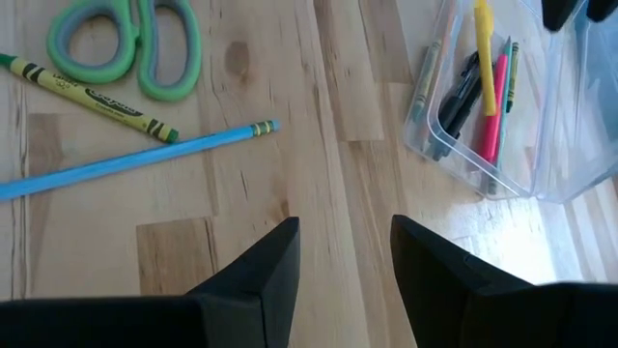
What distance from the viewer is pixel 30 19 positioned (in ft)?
0.537

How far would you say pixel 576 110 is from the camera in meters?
0.387

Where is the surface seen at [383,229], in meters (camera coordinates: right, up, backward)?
(0.051, -0.041, -0.234)

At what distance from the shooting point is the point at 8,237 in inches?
5.68

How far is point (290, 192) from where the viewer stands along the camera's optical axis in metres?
0.208

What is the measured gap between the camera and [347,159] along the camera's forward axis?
9.13 inches

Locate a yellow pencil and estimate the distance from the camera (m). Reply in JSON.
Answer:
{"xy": [483, 52], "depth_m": 0.292}

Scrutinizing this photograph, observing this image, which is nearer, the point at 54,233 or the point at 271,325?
the point at 271,325

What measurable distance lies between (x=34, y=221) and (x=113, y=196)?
3.4 cm

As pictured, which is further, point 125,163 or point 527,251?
point 527,251

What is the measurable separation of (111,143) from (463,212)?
267 mm

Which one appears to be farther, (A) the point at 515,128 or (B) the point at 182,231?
(A) the point at 515,128

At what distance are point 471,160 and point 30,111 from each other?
31.0cm

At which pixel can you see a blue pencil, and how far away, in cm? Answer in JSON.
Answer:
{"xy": [146, 159], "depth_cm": 17.1}

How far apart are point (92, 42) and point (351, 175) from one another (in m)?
0.179

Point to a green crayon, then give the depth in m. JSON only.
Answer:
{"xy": [88, 97], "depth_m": 0.163}

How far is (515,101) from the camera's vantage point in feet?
1.103

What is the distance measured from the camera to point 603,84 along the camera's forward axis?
16.51 inches

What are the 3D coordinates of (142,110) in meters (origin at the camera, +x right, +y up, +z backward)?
(-0.100, 0.036, -0.179)

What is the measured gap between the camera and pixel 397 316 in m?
0.225
